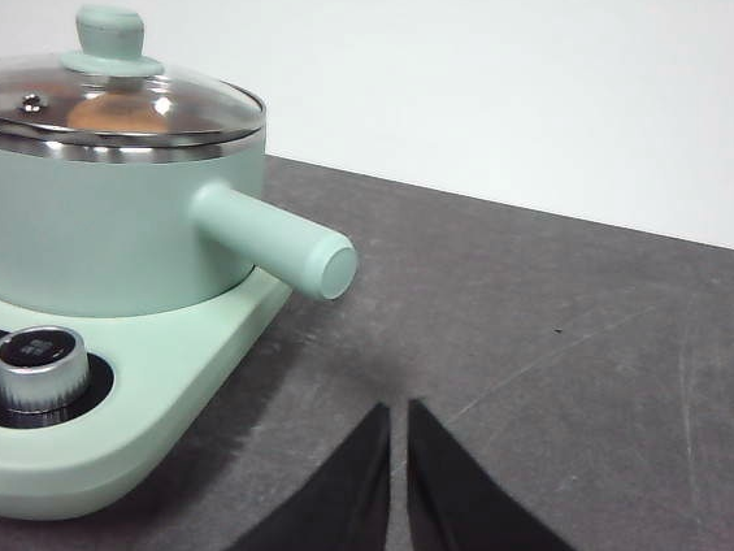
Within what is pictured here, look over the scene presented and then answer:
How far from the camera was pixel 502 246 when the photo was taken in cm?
59.3

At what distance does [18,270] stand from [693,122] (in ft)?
2.141

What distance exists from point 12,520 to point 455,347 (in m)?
0.271

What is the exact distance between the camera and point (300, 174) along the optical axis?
27.52 inches

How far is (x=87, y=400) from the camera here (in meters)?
0.239

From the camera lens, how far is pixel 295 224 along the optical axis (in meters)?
0.261

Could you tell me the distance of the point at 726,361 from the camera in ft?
1.469

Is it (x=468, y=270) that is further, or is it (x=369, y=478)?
(x=468, y=270)

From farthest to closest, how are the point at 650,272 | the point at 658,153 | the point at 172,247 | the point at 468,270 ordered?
the point at 658,153 → the point at 650,272 → the point at 468,270 → the point at 172,247

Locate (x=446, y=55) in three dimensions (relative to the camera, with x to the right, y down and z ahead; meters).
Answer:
(0.090, -0.250, 0.664)

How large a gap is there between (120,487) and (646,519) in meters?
0.250

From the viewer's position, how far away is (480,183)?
2.346ft

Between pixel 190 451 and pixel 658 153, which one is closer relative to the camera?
pixel 190 451

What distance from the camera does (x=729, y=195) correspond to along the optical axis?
659 mm

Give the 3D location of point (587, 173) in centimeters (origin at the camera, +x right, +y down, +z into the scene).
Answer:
(26.1, -12.1, 68.3)

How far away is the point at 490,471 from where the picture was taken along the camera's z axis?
310 millimetres

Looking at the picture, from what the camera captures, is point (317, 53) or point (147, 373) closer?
point (147, 373)

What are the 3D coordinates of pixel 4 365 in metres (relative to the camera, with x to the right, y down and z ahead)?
(-0.135, 0.034, 0.226)

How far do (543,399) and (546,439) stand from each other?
0.040m

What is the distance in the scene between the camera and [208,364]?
0.276m

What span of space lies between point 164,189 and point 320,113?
18.70 inches

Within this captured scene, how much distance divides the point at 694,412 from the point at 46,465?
372 millimetres

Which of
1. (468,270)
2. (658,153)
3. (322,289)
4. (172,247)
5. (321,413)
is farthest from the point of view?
(658,153)
